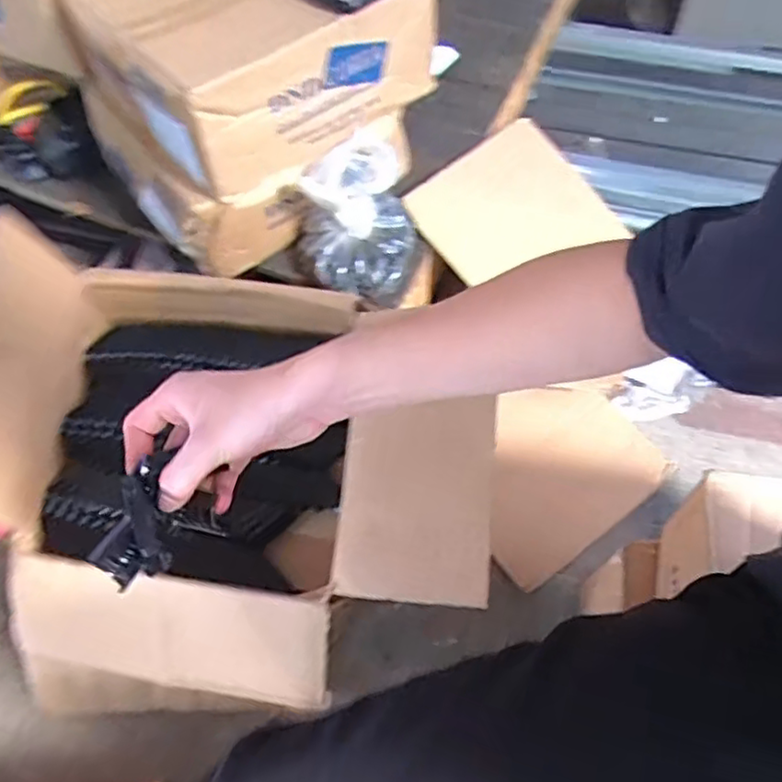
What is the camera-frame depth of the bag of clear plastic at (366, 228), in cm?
77.3
